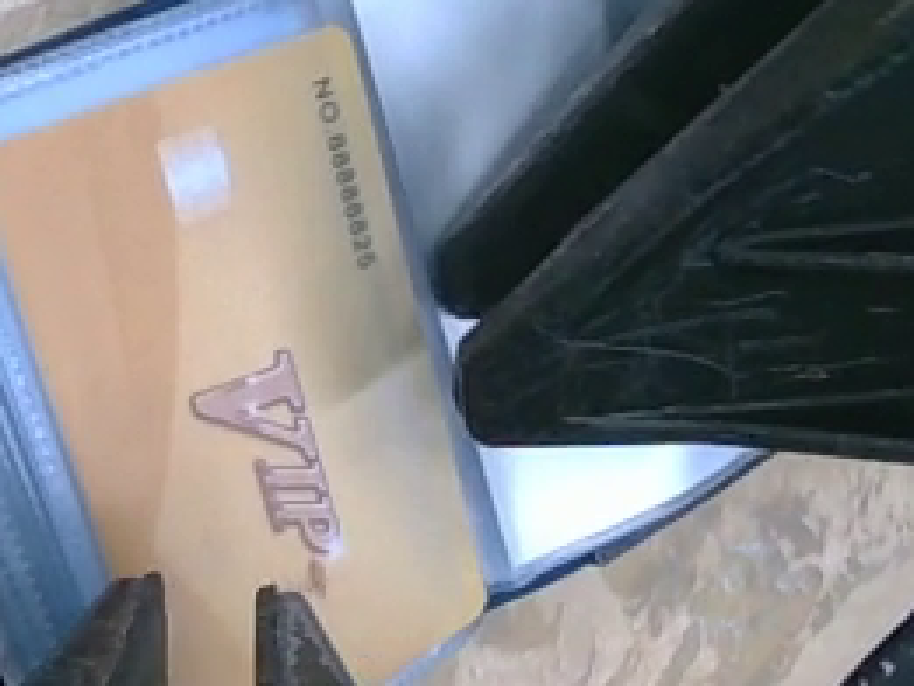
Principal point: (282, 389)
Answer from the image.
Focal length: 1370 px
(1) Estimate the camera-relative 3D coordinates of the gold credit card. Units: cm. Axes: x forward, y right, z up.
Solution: (16.0, -1.0, 1.8)
